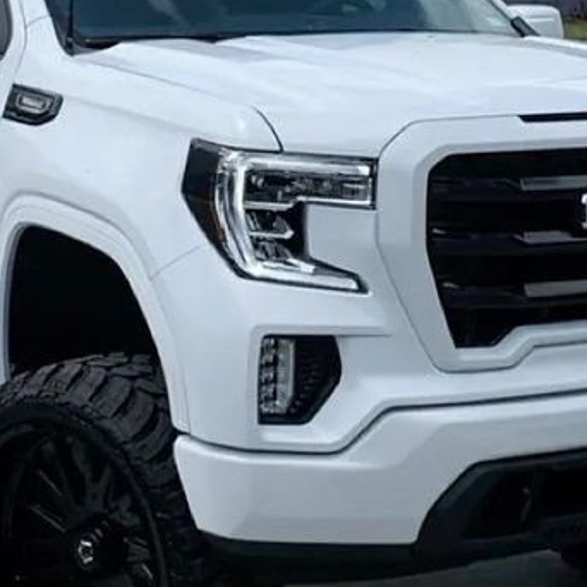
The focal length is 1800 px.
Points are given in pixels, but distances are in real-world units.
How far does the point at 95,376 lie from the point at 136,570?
443 millimetres

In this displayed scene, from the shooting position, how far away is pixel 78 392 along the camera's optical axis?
3930mm

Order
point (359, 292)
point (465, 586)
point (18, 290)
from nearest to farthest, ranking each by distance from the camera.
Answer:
point (359, 292)
point (18, 290)
point (465, 586)

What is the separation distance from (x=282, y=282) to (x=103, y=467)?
70 cm

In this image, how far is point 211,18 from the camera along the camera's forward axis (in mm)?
4951

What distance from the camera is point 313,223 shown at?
142 inches

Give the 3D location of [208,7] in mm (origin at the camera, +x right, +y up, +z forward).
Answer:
(-237, 799, 4992)

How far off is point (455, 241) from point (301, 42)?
1258 millimetres

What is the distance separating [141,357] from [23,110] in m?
0.78

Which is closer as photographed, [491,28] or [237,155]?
[237,155]

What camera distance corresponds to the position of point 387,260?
11.8 ft

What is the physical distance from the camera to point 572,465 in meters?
3.75

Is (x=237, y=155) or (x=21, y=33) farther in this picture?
(x=21, y=33)

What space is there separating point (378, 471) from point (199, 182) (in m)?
0.69

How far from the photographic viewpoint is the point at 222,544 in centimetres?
368

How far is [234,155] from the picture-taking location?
365 centimetres

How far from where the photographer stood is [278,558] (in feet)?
12.1

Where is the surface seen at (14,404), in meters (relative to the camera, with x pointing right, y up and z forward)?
(-0.63, -0.25, 4.07)

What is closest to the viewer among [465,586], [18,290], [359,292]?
[359,292]

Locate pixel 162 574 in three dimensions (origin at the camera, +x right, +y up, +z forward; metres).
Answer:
(-0.28, -0.59, 3.80)

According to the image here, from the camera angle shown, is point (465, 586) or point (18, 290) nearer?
point (18, 290)

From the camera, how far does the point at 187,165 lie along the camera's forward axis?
3.74 meters

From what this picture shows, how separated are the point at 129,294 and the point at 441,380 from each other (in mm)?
1068
